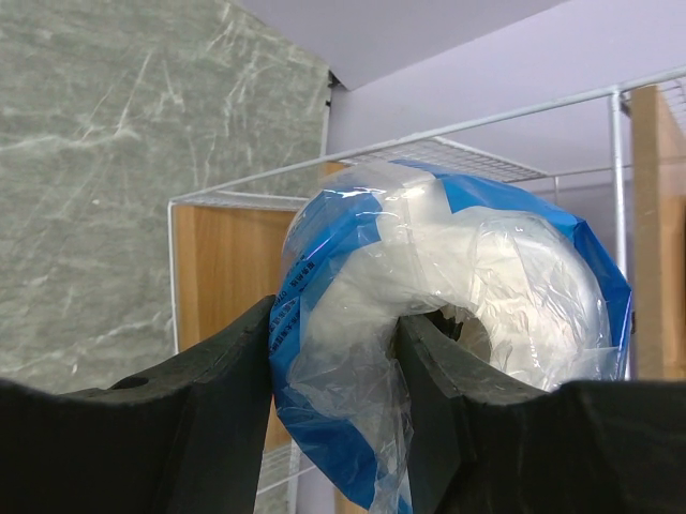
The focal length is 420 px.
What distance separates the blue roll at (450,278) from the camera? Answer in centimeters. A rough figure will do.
12 cm
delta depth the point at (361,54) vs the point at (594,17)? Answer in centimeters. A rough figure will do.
16 cm
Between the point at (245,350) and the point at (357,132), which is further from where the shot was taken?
the point at (357,132)
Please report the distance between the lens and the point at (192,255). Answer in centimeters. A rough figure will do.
44 cm
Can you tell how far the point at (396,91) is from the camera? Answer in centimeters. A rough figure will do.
58 cm
